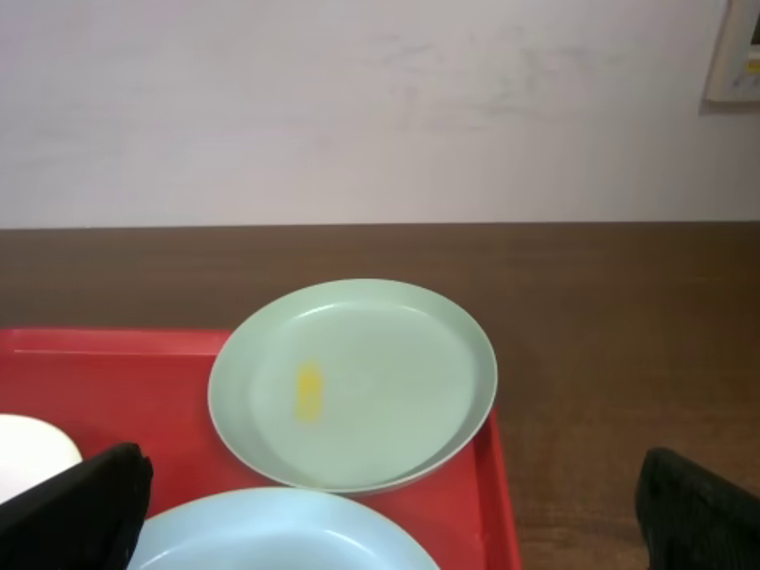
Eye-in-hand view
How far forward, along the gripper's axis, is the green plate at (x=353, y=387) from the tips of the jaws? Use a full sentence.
Looking down the gripper's axis, the fingertips are behind the green plate at (x=353, y=387) by 0.216 metres.
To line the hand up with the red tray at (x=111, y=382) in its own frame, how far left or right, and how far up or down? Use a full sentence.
The sideways and vertical offset from the gripper's axis to the red tray at (x=111, y=382) is 0.204 metres to the left and 0.149 metres down.
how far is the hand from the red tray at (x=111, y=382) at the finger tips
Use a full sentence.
The distance separating the red tray at (x=111, y=382) from the fingertips is 0.346 metres.
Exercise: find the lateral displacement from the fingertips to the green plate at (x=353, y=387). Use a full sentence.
Measured sideways from the fingers, the position of the green plate at (x=353, y=387) is 0.026 metres to the left.
